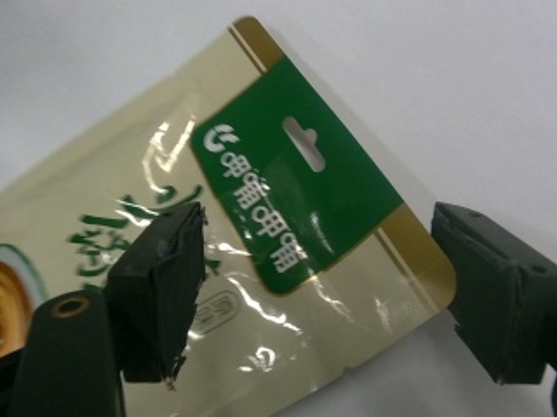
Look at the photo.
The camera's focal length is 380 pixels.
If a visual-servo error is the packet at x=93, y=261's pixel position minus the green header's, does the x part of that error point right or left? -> left
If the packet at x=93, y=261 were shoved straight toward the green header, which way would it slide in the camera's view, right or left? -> right
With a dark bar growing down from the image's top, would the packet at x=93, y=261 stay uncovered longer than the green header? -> yes
